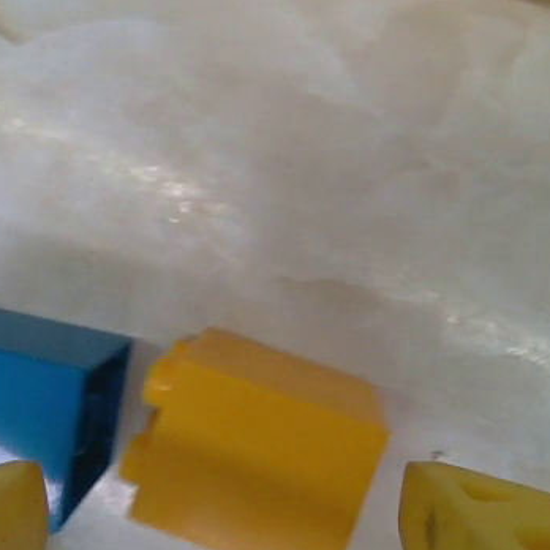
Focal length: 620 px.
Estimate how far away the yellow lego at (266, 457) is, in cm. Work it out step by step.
True span ≈ 3.9 cm
Opposite edges: (152, 415), (364, 494)
Span in the image = √((364 - 152)² + (494 - 415)²) = 226 px
Depth = focal length · true span / span in the image = 620 · 3.9 / 226 = 10.7 cm
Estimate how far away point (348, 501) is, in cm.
10.5
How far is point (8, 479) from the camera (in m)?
0.082
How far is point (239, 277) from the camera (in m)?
0.138
